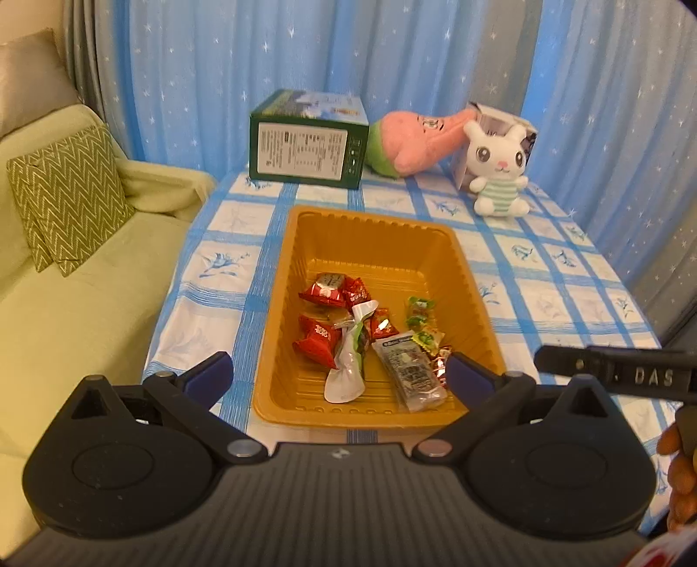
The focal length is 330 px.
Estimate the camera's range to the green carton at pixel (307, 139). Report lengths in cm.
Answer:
51.7
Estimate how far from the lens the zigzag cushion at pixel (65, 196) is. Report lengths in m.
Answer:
0.695
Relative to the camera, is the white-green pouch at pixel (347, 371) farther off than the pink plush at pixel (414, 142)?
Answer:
Nope
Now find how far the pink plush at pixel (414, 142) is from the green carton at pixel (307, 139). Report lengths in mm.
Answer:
208
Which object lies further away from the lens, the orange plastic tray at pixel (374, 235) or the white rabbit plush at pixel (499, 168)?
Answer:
white rabbit plush
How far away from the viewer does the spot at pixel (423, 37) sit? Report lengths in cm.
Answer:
66.2
